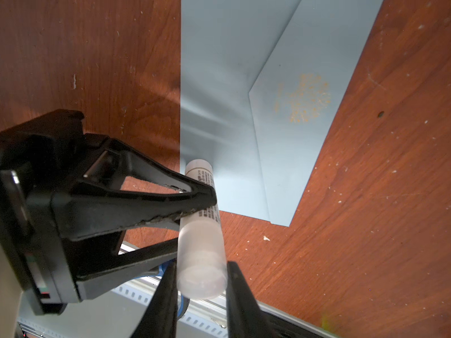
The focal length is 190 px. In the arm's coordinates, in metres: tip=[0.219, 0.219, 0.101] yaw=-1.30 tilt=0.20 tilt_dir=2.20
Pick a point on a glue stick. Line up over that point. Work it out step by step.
Glue stick: pixel (202, 273)
Spot straight below the gripper: (199, 273)
Offset right in the picture ≈ 0.002 m
Offset up in the picture ≈ 0.009 m
Picture right, in the arm's axes = (cos(yaw), sin(yaw)) = (cos(-1.30), sin(-1.30)) = (0.267, -0.964)
Picture up, in the arm's axes = (-sin(yaw), cos(yaw)) = (0.964, 0.267)
Move = offset right * picture right + offset up * picture up = 0.002 * (0.267, -0.964) + 0.009 * (0.964, 0.267) = (0.009, 0.000) m
Goal = tip + move = (0.219, 0.219) + (0.009, 0.000) = (0.228, 0.219) m
Length of the move = sqrt(0.009^2 + 0.000^2) = 0.009 m
Lined up before the move (within 0.02 m)? 0.009 < 0.02, so yes
